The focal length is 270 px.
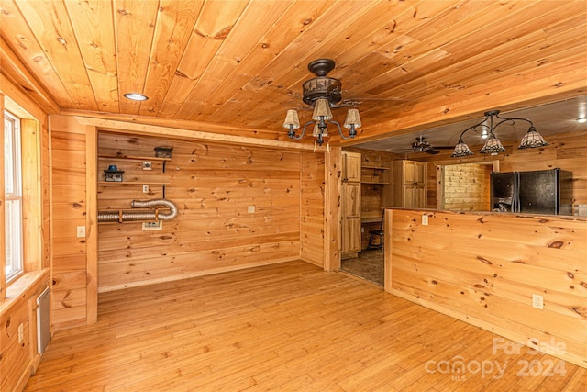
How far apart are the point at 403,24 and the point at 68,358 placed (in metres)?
3.53

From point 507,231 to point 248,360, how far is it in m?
2.74

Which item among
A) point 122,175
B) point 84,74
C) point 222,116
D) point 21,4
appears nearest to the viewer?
point 21,4

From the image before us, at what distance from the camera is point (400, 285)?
3633 mm

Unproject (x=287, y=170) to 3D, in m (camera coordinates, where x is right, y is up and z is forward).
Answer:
(-0.12, 0.51, 5.34)

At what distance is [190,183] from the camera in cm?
438

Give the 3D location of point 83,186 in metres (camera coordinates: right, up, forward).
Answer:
(-2.26, 0.10, 2.89)

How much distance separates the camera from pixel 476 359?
2.27 meters

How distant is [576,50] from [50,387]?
4.29 metres

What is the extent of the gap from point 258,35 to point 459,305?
3307 millimetres

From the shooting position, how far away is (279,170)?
5.25m

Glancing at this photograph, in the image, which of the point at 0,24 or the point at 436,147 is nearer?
the point at 0,24

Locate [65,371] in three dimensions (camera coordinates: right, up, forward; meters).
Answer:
(-1.82, -1.40, 2.14)

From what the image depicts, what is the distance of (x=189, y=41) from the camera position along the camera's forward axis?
157 cm

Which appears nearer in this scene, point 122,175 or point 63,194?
point 63,194

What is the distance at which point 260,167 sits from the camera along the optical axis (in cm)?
503

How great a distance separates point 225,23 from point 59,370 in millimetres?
2857

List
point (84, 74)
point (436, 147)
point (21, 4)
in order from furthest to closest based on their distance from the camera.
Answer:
1. point (436, 147)
2. point (84, 74)
3. point (21, 4)

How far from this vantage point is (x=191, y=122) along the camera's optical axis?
11.3 ft

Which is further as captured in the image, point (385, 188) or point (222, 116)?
point (385, 188)

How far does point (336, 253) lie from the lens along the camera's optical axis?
15.6 ft

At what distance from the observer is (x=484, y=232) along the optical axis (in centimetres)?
281

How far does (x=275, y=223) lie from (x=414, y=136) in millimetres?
3019
